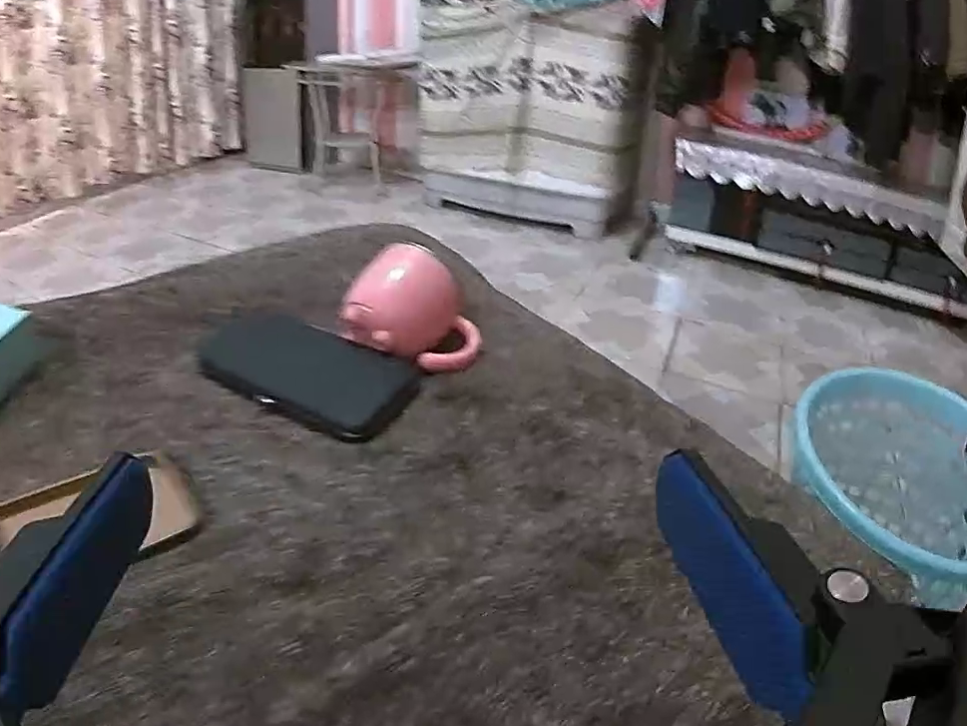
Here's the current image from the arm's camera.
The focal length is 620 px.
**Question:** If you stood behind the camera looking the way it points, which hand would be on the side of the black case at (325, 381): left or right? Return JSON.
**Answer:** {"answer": "left"}

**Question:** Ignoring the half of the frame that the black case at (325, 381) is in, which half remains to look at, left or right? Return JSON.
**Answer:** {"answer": "right"}

